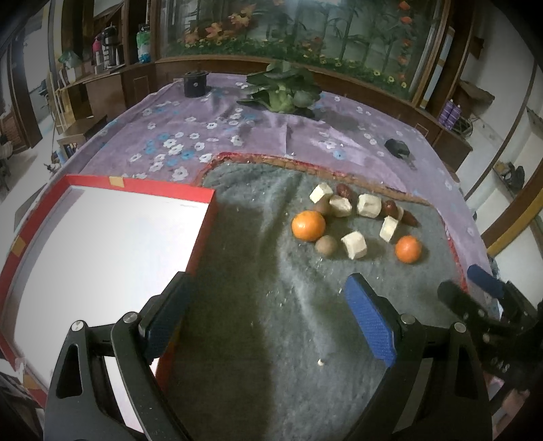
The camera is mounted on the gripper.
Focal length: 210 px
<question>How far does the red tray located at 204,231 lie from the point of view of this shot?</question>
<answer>about 17.6 centimetres</answer>
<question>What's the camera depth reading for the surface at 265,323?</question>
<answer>about 15.6 centimetres</answer>
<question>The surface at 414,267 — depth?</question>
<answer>about 21.3 centimetres</answer>
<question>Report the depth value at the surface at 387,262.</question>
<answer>about 21.2 centimetres</answer>
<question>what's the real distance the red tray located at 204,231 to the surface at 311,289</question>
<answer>about 10.8 centimetres</answer>
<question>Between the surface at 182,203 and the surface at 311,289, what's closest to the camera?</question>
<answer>the surface at 311,289</answer>
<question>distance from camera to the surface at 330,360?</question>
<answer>about 14.2 centimetres</answer>
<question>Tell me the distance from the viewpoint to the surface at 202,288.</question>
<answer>about 16.5 centimetres</answer>
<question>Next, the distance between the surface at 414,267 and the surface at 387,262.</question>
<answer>about 4.6 centimetres</answer>
